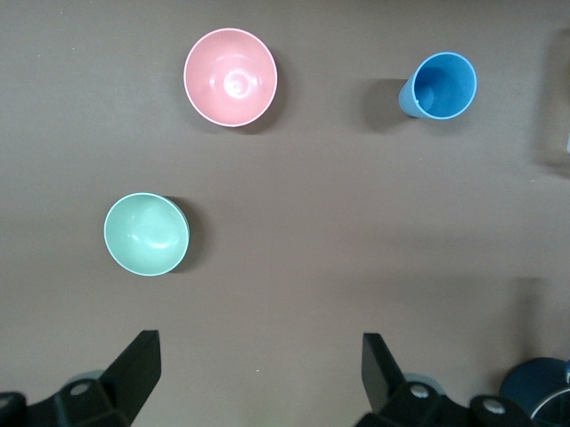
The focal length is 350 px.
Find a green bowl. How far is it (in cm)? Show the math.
Pixel: (147, 230)
Opposite edges: (104, 234), (189, 234)
Apparent size = 189 - 104 = 85 px
Physical size ≈ 13.0 cm
Distance from the camera = focal length · physical size / apparent size = 350 · 13.0 / 85 = 53.5 cm
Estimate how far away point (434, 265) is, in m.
0.587
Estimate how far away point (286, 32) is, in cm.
53.1
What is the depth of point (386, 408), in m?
0.098
